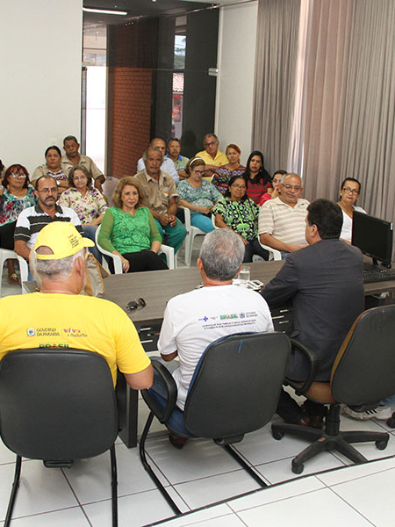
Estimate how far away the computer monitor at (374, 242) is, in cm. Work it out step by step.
Edge pixels: (355, 210), (389, 267)
Physical size ≈ 45.1 cm
Size in the image = √((389 − 355)² + (267 − 210)²) = 66 px
Focal length ≈ 620 px
Depth = focal length × physical size / size in the image = 620 × 45.1 / 66 = 423.7 cm
